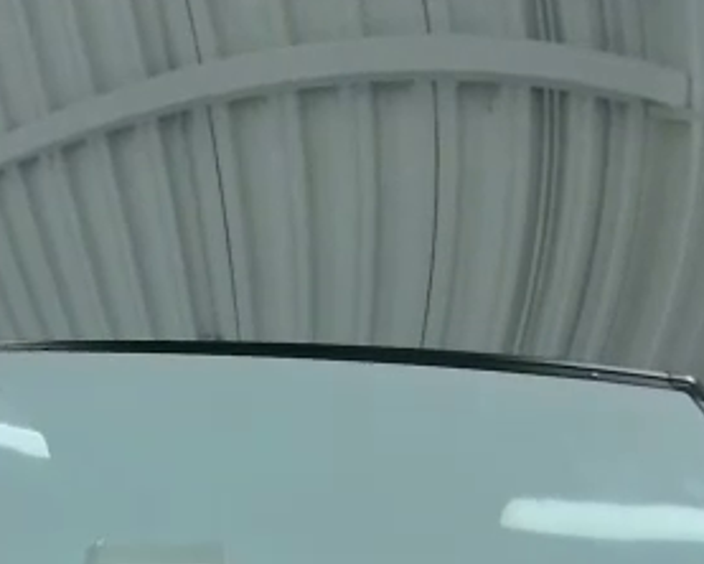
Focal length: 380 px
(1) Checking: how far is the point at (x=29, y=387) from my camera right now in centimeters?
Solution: 21 cm.
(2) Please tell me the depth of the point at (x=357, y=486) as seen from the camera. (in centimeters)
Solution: 16 cm.
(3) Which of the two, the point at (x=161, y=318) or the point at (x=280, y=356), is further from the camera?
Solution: The point at (x=161, y=318).
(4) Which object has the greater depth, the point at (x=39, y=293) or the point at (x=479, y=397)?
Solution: The point at (x=39, y=293).
